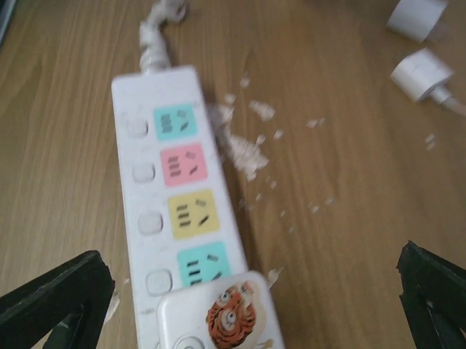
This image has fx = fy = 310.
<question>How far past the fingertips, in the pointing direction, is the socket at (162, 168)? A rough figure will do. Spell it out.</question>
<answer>fourteen centimetres</answer>
